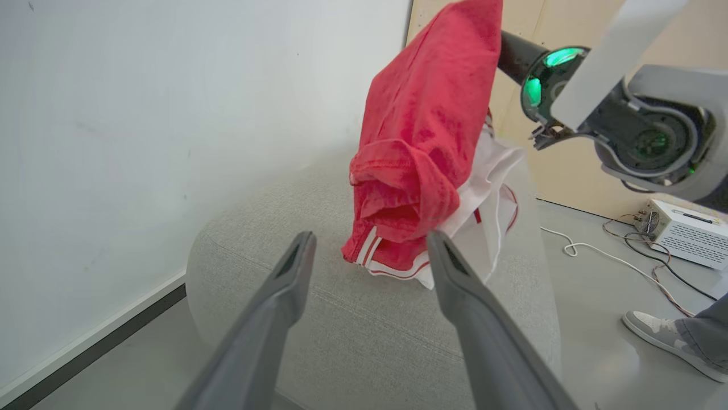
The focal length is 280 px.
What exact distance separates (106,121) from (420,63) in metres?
0.54

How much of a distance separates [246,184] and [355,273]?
0.56 metres

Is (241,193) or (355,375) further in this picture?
(241,193)

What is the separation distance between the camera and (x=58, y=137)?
0.39 meters

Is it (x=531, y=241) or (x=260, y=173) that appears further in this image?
(x=260, y=173)

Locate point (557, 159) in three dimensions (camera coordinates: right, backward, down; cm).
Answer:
(100.6, -142.1, -30.3)

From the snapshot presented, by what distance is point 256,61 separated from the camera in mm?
679

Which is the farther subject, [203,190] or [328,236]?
[203,190]

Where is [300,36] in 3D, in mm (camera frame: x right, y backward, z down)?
(-184, -782, -517)

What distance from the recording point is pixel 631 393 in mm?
623

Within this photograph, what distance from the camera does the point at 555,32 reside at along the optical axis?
1.17 metres

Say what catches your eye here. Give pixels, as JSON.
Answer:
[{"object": "white box", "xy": [688, 231]}]

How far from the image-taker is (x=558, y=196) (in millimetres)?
1509

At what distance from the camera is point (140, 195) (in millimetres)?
531

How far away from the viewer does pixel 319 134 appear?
1.04 meters

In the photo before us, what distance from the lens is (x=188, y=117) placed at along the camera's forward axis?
0.57 meters

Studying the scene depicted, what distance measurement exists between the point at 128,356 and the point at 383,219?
2.272 feet

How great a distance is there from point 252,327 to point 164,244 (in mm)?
688
